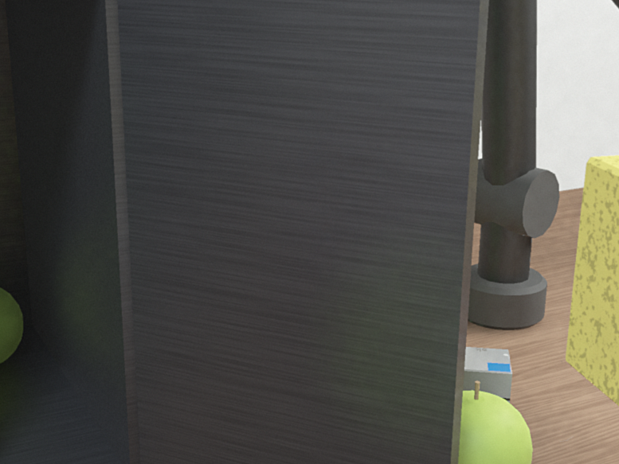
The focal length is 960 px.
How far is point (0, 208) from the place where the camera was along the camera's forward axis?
0.694 meters

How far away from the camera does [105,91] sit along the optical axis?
472 mm

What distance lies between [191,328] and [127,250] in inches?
2.04

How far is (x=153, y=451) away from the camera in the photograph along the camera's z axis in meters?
0.523

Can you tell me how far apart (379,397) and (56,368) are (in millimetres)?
293

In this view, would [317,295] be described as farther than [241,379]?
No

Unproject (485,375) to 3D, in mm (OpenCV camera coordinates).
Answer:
(105, 85, 570)

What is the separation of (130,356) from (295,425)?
9.8 centimetres

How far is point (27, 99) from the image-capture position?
0.636 metres

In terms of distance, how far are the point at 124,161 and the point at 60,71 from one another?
0.100 meters

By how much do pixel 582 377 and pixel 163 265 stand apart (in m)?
0.339

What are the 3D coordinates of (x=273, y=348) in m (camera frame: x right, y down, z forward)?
(-0.018, 0.057, 0.470)

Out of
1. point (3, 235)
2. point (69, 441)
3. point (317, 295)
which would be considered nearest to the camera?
point (317, 295)

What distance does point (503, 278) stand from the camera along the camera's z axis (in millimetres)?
752

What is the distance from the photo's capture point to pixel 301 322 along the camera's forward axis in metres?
0.460

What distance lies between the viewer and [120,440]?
0.539 meters

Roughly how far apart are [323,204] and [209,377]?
0.119 meters

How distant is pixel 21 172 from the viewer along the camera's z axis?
27.10 inches

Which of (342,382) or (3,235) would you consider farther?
(3,235)

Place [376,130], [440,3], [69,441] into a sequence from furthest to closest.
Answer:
[69,441] > [376,130] > [440,3]

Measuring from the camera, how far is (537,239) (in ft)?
3.188

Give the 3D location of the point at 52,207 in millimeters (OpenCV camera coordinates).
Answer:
(-163, -16, 611)

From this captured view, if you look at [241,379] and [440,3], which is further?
[241,379]
